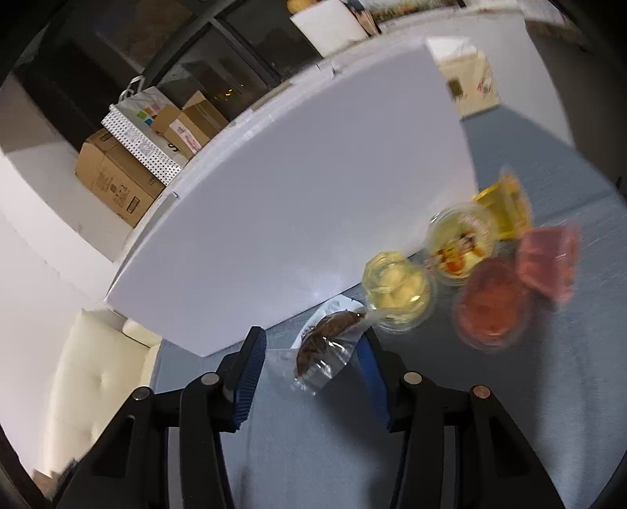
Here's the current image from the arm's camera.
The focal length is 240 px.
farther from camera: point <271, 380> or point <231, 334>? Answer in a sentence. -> The farther one is point <231, 334>.
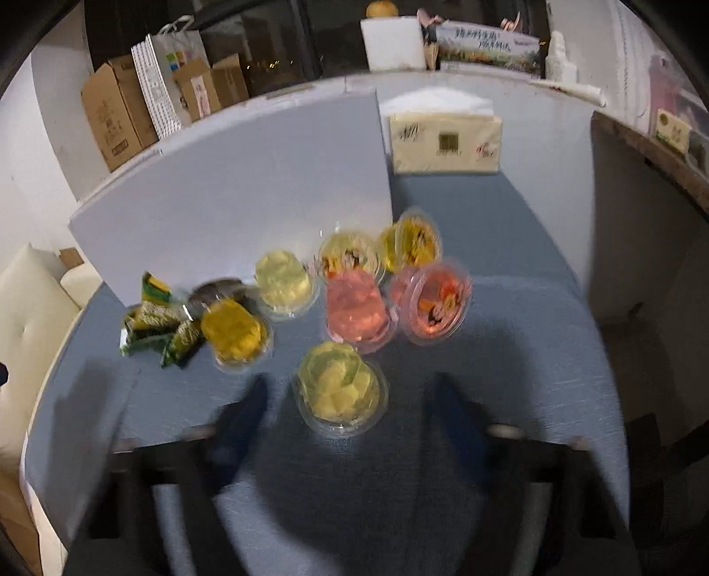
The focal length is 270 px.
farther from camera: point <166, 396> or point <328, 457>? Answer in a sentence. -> The farther one is point <166, 396>.
